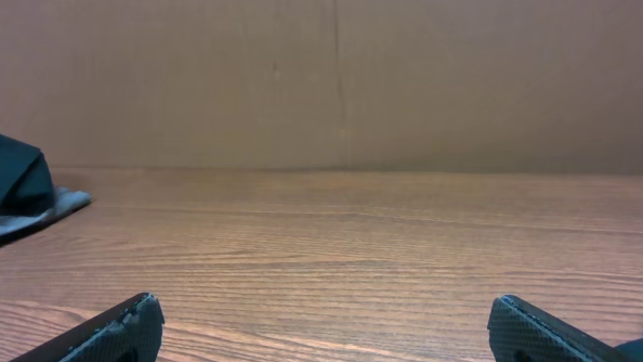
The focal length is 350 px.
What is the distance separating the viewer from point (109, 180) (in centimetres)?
70.2

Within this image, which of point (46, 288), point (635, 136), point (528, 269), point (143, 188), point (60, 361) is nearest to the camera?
point (60, 361)

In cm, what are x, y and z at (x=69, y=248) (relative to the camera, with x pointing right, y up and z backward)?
(-34.7, -9.3, -48.2)

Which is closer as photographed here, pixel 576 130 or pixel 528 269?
pixel 528 269

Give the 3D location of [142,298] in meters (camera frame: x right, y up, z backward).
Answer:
(-0.044, -0.029, -0.087)

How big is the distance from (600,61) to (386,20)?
301 mm

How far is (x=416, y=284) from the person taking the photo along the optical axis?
364 millimetres

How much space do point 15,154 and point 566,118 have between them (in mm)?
857

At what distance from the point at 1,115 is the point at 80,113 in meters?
0.206

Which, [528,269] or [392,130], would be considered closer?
[528,269]

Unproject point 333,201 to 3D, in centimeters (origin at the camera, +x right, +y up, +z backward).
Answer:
(1.9, -3.1, -54.7)

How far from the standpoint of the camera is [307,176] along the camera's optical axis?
63.8 centimetres

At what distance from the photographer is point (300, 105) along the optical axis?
0.594m

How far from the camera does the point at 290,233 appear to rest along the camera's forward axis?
0.473 metres

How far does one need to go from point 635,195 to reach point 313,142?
1.601 ft

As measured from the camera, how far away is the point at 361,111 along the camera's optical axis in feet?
1.910

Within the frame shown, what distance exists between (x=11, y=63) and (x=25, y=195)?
32.9 cm

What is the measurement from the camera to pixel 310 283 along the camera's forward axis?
1.244ft

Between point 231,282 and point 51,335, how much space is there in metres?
0.176

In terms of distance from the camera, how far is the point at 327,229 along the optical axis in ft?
1.553

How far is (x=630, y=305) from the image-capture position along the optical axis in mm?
315

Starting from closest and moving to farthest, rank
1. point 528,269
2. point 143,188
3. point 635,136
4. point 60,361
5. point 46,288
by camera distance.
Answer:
point 60,361 < point 528,269 < point 46,288 < point 635,136 < point 143,188

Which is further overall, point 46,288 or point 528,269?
point 46,288
